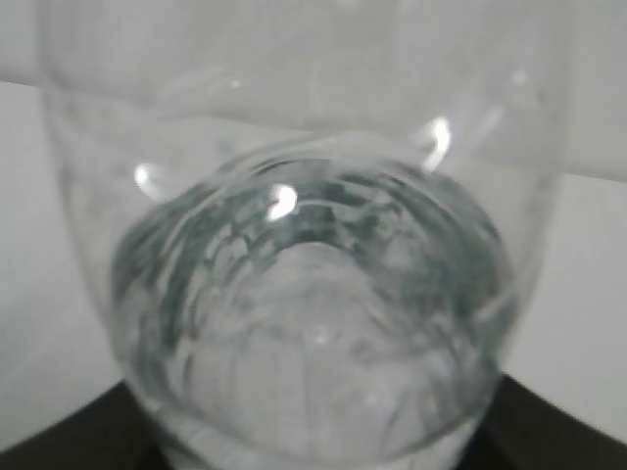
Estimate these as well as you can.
What's the camera's distance to point (4, 212), in inches?
Answer:
15.6
Compute the depth of point (75, 284) in camera coordinates. Give it in inches.
Answer:
13.0
Estimate the camera's range to point (538, 338). Give it in inches.
Answer:
11.8
If you stretched a string from point (13, 432) straight to point (542, 380), how long would it be, in inches?
Answer:
11.1
Pick the nearer of point (542, 380) and point (604, 143).
Answer:
point (542, 380)
Could you check which is nearer to the camera, point (35, 149) or point (13, 432)?
Answer:
point (13, 432)
